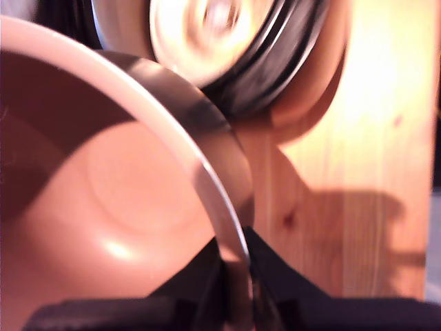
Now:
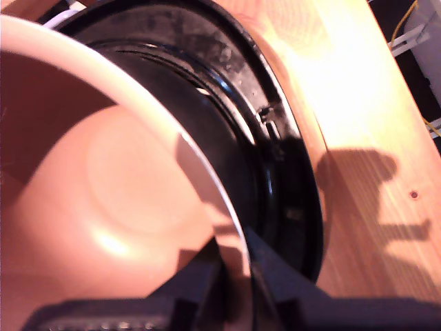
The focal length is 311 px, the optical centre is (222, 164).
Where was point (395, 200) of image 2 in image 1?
[373, 134]
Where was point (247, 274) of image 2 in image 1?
moved
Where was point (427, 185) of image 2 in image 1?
[404, 130]
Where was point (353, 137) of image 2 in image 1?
[361, 71]
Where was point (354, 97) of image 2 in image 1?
[376, 37]
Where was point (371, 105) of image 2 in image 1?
[387, 48]
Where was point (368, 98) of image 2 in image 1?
[387, 42]
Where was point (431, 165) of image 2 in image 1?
[414, 115]
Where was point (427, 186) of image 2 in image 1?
[404, 131]
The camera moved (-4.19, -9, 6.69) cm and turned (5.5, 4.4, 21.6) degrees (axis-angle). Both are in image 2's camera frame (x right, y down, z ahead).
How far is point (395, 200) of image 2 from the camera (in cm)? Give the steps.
Same point in image 1: (373, 134)
Lens distortion: small
Without the rotation = (373, 134) rotated by (-5.5, -4.4, -21.6) degrees = (328, 117)
Parallax in y = 117 − 200 = -83 px
Pixels from centre = 117 − 164 = -47 px
Depth = (focal length × move down − pixels from centre × move ahead) ÷ parallax = (311 × (-9) − (-47) × 6.69) ÷ (-83) = (-2799 − (-314.43)) ÷ (-83) = -2484.57 ÷ (-83) = 29.9 cm
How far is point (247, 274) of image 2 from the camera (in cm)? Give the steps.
Same point in image 1: it moved, so can't triangulate
Estimated depth ≈ 9.8 cm
